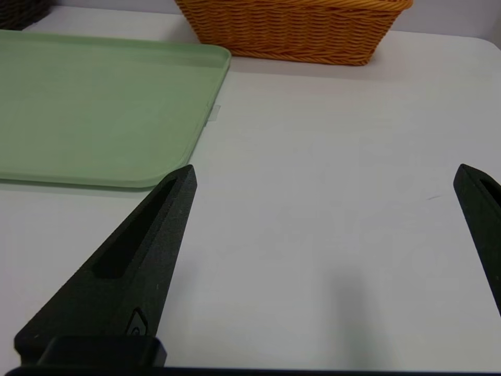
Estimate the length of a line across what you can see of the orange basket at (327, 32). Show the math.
Real size ≈ 23.8 cm
Opposite edges: (195, 32), (385, 32)
Size in the image = 385 − 195 = 190 px
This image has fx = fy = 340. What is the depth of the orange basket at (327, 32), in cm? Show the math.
Depth = focal length × real size / size in the image = 340 × 23.8 / 190 = 42.6 cm
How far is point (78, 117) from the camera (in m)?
0.321
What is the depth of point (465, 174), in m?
0.111
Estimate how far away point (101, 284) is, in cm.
7.0
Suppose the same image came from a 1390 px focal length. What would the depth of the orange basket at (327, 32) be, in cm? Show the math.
Depth = focal length × real size / size in the image = 1390 × 23.8 / 190 = 174.1 cm
